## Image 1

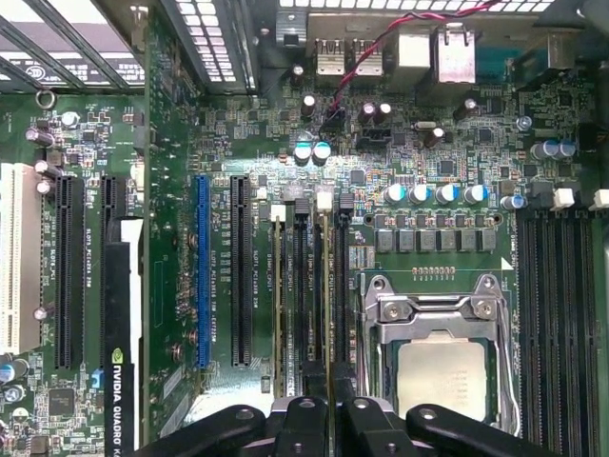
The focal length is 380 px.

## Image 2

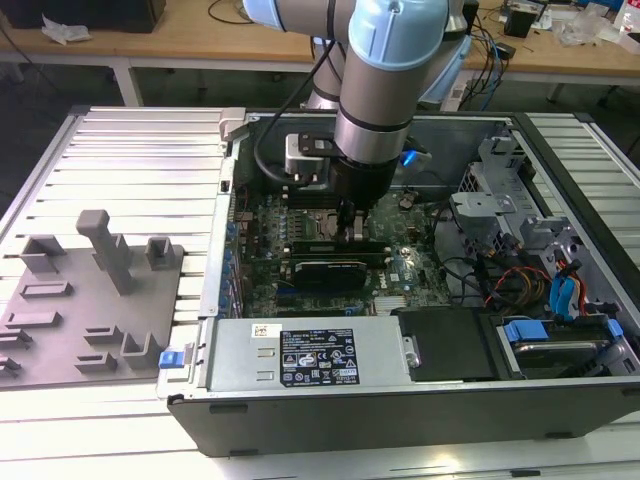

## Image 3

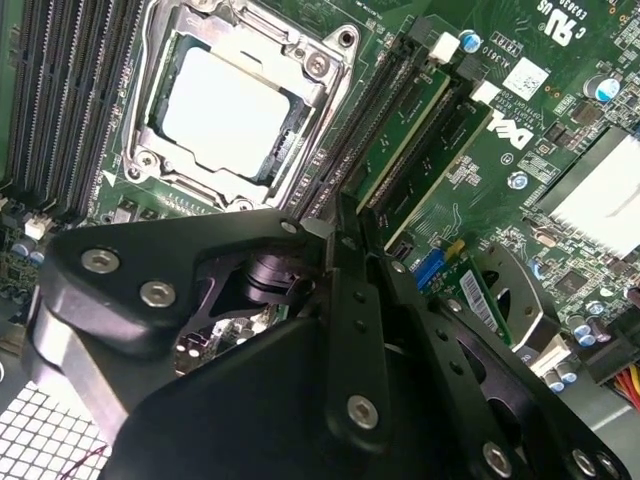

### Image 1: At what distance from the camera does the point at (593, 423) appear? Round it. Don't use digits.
nineteen centimetres

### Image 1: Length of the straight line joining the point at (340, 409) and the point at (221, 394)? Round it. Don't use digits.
eight centimetres

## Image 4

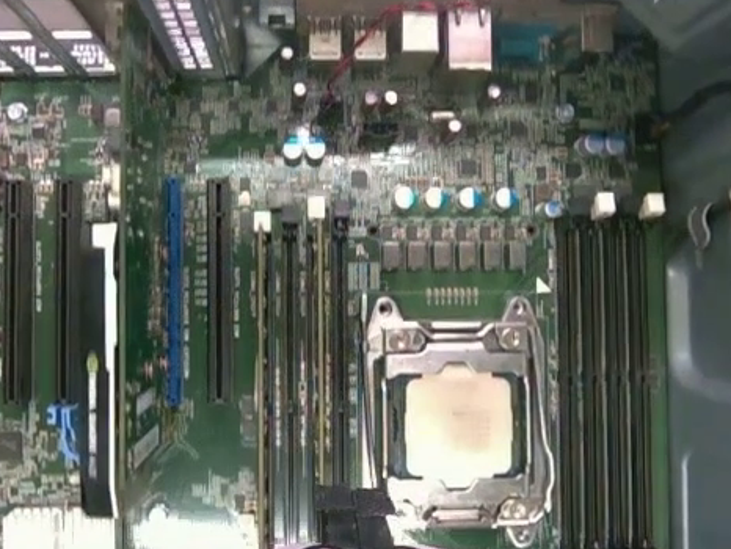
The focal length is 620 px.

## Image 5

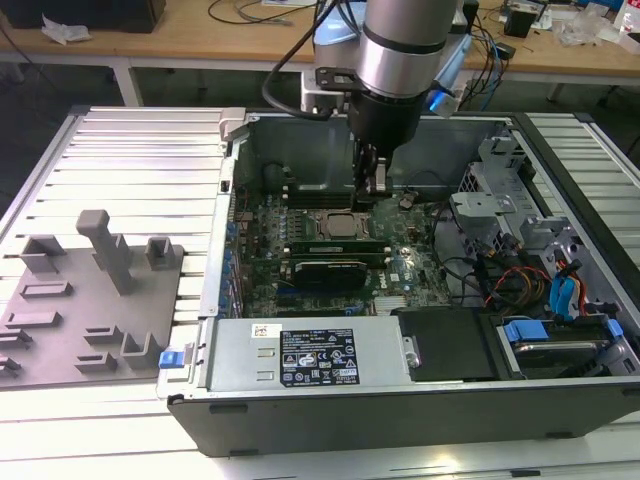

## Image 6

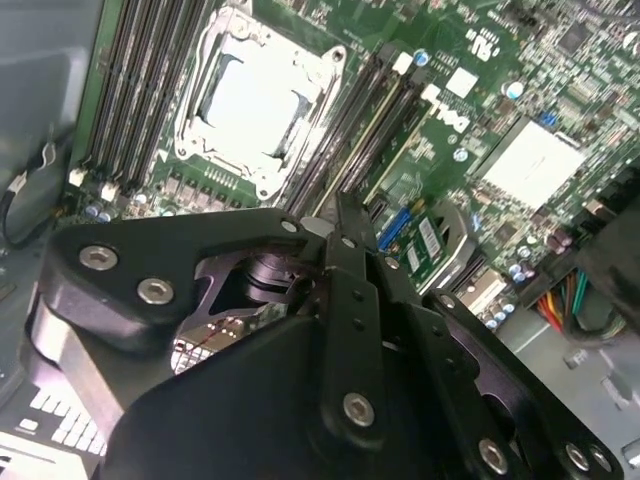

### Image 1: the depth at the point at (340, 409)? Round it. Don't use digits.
twelve centimetres

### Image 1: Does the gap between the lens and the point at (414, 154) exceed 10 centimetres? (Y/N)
Y

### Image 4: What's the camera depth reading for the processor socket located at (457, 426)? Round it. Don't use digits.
twenty-five centimetres

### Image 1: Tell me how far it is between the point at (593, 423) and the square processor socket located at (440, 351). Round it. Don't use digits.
nine centimetres

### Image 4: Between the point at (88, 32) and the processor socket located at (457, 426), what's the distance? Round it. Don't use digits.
twenty centimetres

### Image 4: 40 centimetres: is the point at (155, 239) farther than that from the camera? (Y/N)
N

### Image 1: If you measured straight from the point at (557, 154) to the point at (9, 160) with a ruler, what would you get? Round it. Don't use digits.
twenty-seven centimetres

